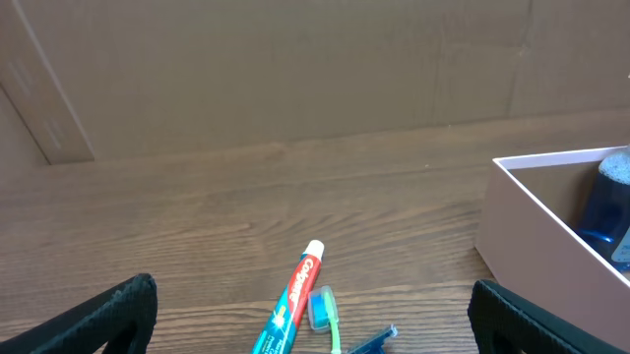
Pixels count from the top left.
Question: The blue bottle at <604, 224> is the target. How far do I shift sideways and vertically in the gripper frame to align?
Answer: Shift 24.7 cm to the right and 8.2 cm down.

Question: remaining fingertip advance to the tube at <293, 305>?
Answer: The tube at <293, 305> is 12.6 cm ahead.

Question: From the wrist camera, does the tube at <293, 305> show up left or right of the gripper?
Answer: Going by the photo, left.

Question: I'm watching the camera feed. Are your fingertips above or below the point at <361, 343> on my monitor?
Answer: In the picture, the fingertips are above the point at <361, 343>.

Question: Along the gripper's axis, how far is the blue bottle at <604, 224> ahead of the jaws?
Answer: About 15.5 cm.

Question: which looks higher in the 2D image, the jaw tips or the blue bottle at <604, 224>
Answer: The blue bottle at <604, 224> is higher in the 2D image.

